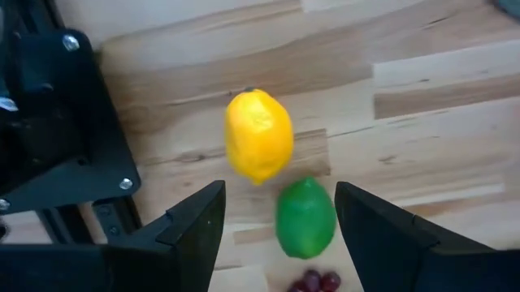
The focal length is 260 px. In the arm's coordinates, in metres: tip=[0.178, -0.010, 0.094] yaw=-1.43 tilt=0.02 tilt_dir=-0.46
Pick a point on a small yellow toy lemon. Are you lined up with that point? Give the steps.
Small yellow toy lemon: at (258, 126)
Where the gripper would land: (276, 141)
Gap right in the picture: about -0.012 m
Gap up in the picture: about 0.011 m
Picture right, in the arm's axes = (cos(yaw), sin(yaw)) = (cos(-1.43), sin(-1.43)) = (0.140, -0.990)
Picture up, in the arm's axes = (-sin(yaw), cos(yaw)) = (0.990, 0.140)
Move = gap right * picture right + gap up * picture up = -0.012 * (0.140, -0.990) + 0.011 * (0.990, 0.140) = (0.009, 0.013) m
Target = tip + move = (0.178, -0.010) + (0.009, 0.013) = (0.187, 0.003) m
Length of the move = sqrt(0.009^2 + 0.013^2) = 0.016 m
Lined up (within 0.02 m)? 0.016 < 0.02, so yes
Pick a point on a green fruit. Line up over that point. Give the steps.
Green fruit: at (305, 213)
Where the gripper would land: (276, 141)
Gap right in the picture: about 0.024 m
Gap up in the picture: about -0.059 m
Picture right, in the arm's axes = (cos(yaw), sin(yaw)) = (cos(-1.43), sin(-1.43)) = (0.140, -0.990)
Picture up, in the arm's axes = (-sin(yaw), cos(yaw)) = (0.990, 0.140)
Move = gap right * picture right + gap up * picture up = 0.024 * (0.140, -0.990) + (-0.059) * (0.990, 0.140) = (-0.055, -0.032) m
Target = tip + move = (0.178, -0.010) + (-0.055, -0.032) = (0.123, -0.042) m
Length of the move = sqrt((-0.055)^2 + (-0.032)^2) = 0.064 m
Lined up before the move (within 0.02 m)? 0.064 >= 0.02, so no
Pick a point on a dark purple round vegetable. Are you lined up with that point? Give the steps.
Dark purple round vegetable: at (331, 280)
Where the gripper would land: (276, 141)
Gap right in the picture: about 0.059 m
Gap up in the picture: about -0.156 m
Picture right, in the arm's axes = (cos(yaw), sin(yaw)) = (cos(-1.43), sin(-1.43)) = (0.140, -0.990)
Picture up, in the arm's axes = (-sin(yaw), cos(yaw)) = (0.990, 0.140)
Move = gap right * picture right + gap up * picture up = 0.059 * (0.140, -0.990) + (-0.156) * (0.990, 0.140) = (-0.146, -0.080) m
Target = tip + move = (0.178, -0.010) + (-0.146, -0.080) = (0.032, -0.090) m
Length of the move = sqrt((-0.146)^2 + (-0.080)^2) = 0.166 m
Lined up (within 0.02 m)? 0.166 >= 0.02, so no
